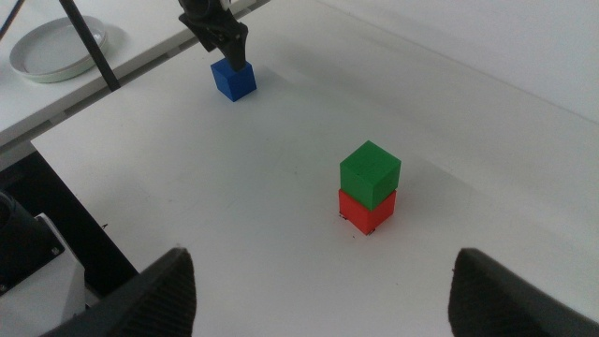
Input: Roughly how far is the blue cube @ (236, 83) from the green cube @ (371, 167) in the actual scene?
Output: 0.320 m
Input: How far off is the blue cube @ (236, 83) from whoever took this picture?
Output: 0.689 m
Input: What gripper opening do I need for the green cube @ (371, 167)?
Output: 0.067 m
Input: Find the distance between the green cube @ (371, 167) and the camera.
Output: 0.464 m
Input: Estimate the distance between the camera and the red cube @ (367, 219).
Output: 0.505 m
